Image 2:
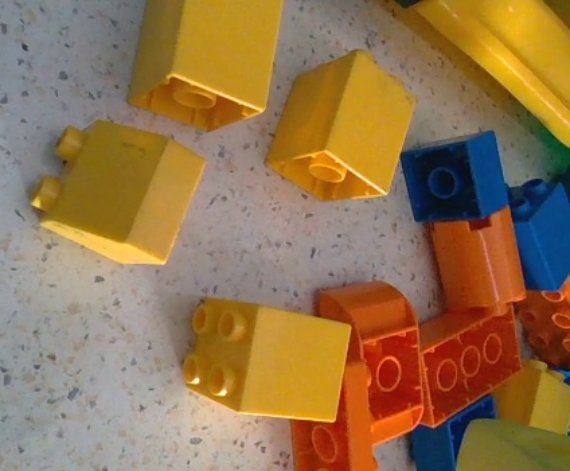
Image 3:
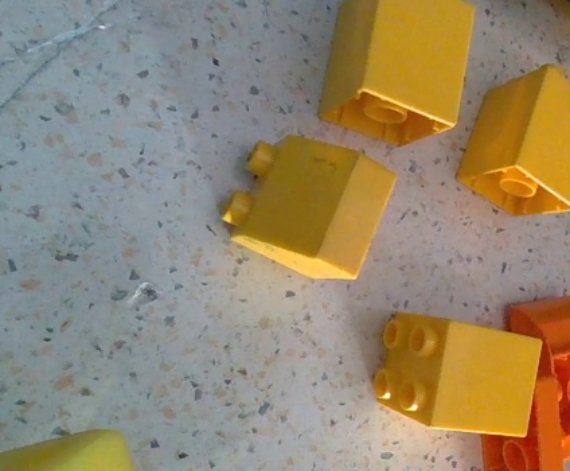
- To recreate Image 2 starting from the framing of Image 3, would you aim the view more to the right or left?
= right
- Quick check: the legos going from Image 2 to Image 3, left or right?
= right
